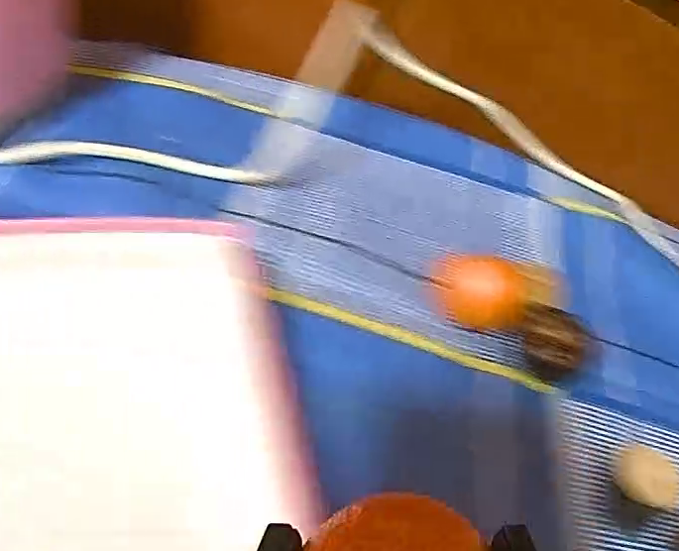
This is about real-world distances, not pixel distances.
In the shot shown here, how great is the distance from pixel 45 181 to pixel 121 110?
8.2 centimetres

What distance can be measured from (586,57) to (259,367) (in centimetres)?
34.5

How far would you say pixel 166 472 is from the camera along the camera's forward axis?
18.7 cm

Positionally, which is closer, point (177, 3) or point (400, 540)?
point (400, 540)

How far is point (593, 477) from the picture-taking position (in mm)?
241

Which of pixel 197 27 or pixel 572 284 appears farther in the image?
pixel 197 27

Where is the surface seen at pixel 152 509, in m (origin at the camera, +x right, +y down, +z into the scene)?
(-0.060, 0.071, 0.176)

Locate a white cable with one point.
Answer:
(508, 122)

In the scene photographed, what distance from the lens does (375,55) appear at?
16.74 inches

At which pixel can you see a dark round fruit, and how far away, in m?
[556, 338], 0.272 m

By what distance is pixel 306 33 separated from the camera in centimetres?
41.9

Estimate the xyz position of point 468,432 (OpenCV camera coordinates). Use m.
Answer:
(0.053, 0.064, 0.241)

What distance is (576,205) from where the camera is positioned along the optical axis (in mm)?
384

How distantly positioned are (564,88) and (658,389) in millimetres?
237

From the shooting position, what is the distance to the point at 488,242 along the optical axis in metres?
0.344

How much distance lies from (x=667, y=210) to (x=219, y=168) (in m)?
0.368

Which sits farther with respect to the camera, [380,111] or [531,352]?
[380,111]

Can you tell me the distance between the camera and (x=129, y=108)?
34.3 centimetres

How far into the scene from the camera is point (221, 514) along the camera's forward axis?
0.592 ft
